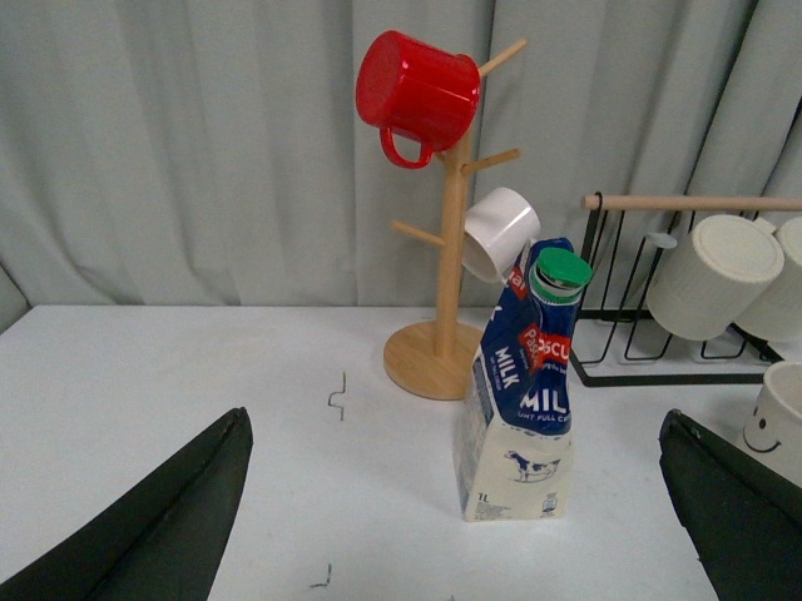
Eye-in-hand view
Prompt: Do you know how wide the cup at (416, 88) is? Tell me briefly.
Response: roughly 9.0 cm

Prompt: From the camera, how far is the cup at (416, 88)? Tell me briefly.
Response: Somewhere near 34.3 cm.

